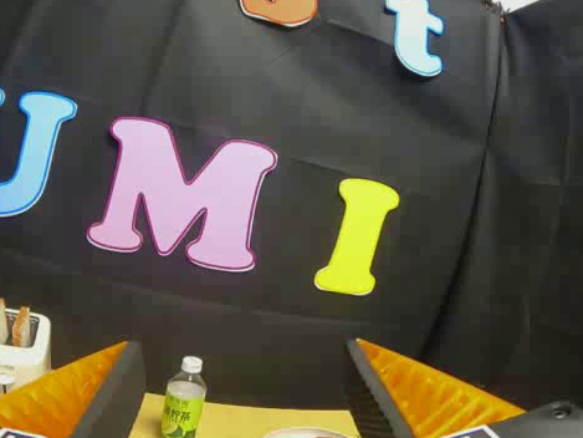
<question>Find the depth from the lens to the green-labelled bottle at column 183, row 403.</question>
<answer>51.9 cm.</answer>
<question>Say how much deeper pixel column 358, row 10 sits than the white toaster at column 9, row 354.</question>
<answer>43.0 cm.</answer>
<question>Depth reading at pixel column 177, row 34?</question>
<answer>75.9 cm.</answer>
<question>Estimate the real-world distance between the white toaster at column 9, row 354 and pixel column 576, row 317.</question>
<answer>104.1 cm.</answer>
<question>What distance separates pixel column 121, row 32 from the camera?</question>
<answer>72.5 cm.</answer>
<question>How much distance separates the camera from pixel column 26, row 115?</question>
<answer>68.4 cm.</answer>
